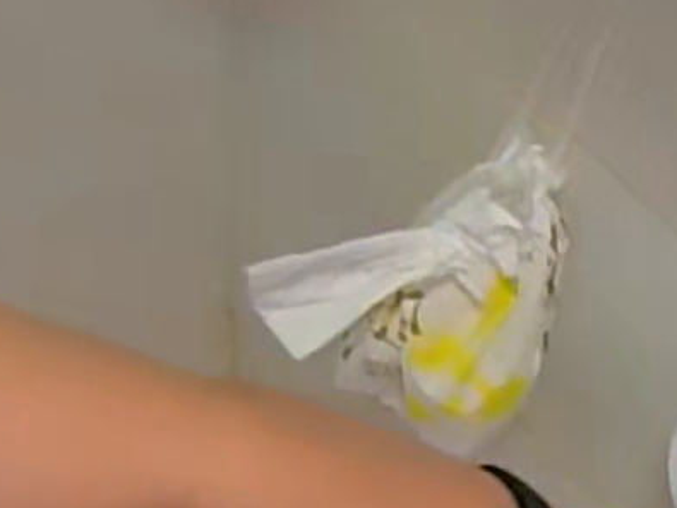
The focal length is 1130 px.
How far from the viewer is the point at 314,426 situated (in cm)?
39.5

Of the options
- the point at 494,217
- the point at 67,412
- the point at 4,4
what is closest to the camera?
the point at 67,412

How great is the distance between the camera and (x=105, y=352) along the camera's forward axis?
1.182 ft

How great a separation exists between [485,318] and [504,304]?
0.017 meters

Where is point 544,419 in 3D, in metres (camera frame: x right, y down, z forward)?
(0.161, 0.130, 0.887)

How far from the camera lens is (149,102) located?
1.208 meters

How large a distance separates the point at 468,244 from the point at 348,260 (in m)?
0.074

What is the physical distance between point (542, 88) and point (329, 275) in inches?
16.49

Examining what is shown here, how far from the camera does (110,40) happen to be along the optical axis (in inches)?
45.40

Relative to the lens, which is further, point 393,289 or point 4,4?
point 4,4

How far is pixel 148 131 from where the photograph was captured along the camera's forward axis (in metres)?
1.247

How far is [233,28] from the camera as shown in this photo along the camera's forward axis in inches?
43.07

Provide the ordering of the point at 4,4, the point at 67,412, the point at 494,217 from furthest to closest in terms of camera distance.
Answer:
1. the point at 4,4
2. the point at 494,217
3. the point at 67,412

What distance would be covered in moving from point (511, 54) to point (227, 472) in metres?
0.711

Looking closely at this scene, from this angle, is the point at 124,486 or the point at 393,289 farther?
the point at 393,289

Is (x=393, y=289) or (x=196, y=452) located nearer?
(x=196, y=452)

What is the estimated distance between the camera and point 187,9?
3.563 ft

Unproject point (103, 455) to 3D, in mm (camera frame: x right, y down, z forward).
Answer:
(-73, 63, 347)

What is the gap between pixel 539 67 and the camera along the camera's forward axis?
100.8 cm

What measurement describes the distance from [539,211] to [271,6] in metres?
0.431

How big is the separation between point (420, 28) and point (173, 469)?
68.4 cm

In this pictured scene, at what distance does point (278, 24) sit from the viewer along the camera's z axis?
3.426 feet

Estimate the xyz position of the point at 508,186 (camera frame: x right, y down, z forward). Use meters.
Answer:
(0.105, -0.042, 0.703)
